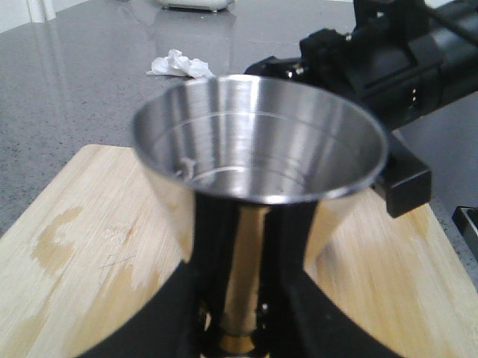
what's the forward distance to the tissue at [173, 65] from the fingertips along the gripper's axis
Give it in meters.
0.420

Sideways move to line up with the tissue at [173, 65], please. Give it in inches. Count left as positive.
3.3

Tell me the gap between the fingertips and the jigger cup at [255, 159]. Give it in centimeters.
4.1

